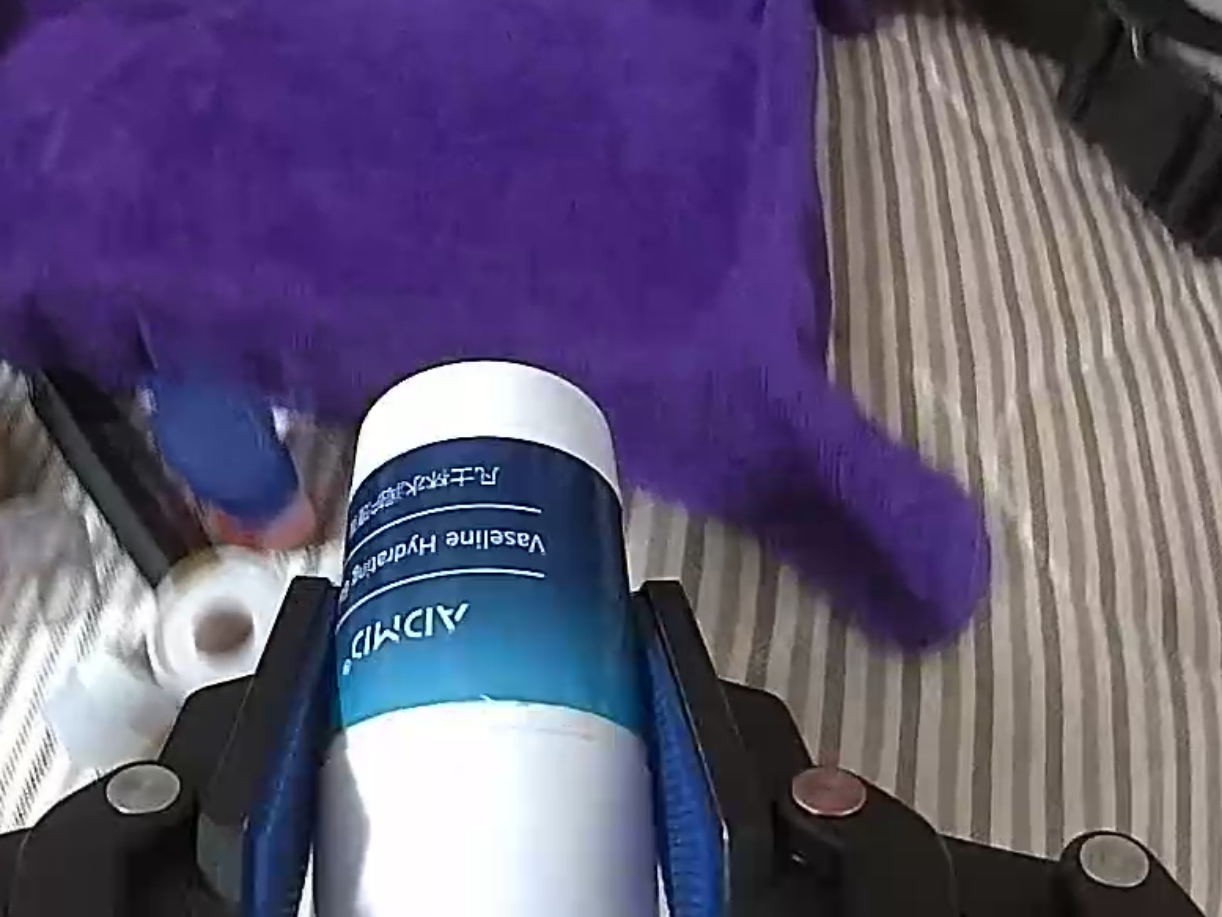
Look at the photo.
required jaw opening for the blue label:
1.2 inches
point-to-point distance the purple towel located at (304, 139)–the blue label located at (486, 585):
8.4 inches
